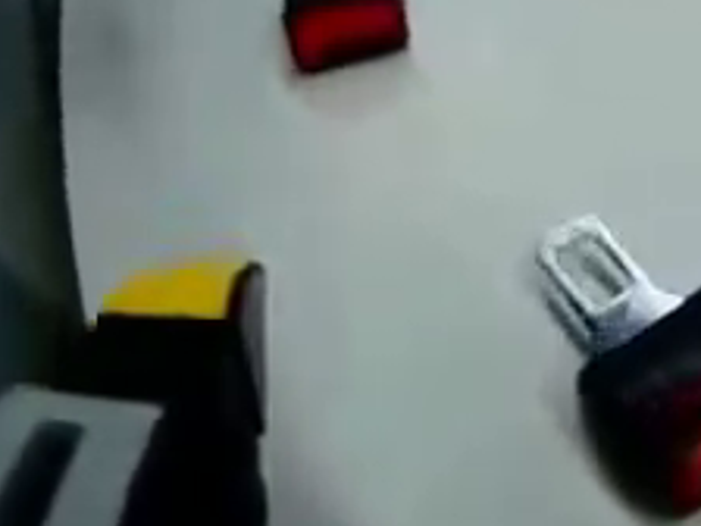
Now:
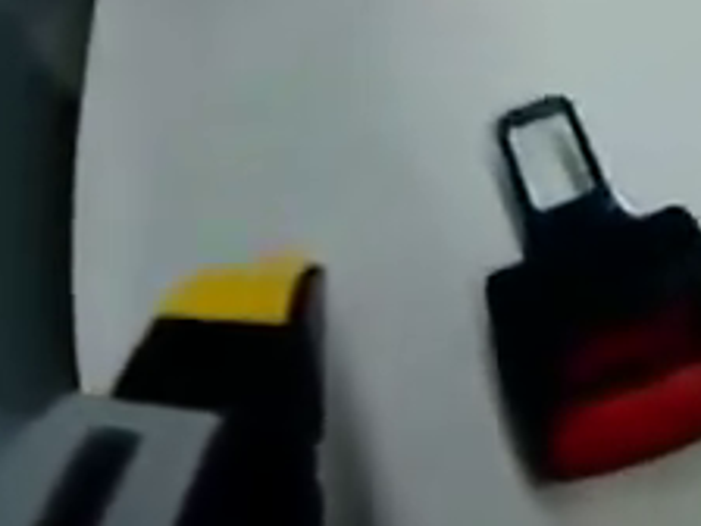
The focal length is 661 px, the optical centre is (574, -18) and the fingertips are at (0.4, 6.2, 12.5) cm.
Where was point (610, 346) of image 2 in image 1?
[698, 396]
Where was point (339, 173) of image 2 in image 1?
[388, 318]
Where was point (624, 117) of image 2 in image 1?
[638, 229]
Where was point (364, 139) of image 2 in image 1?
[401, 284]
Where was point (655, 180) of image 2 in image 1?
[685, 273]
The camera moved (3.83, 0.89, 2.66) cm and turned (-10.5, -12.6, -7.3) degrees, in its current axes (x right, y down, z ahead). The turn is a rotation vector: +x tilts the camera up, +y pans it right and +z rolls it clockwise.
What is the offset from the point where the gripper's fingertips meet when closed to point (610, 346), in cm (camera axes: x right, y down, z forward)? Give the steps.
Match in image 1: (698, 396)
Lens distortion: noticeable, but triangulation still works here
With the camera's turn undone = (698, 396) rotated by (10.5, 12.6, 7.3) degrees = (792, 281)
Parallax in x = 792 - 610 = 182 px
Pixels from centre = 792 - 574 = 218 px
Depth = (focal length × move right - pixels from centre × move ahead) / parallax = (661 × 3.83 - 218 × 2.66) / 182 = (2531.63 - 579.88) / 182 = 1951.75 / 182 = 10.7 cm
Right of the camera ≈ 0.7 cm
Down from the camera ≈ 6.6 cm
From the fingertips = (right, down, depth) - fingertips = (0.7, 6.6, 10.7) - (0.4, 6.2, 12.5) = (0.3, 0.4, -1.8) cm
Between the fingers? yes
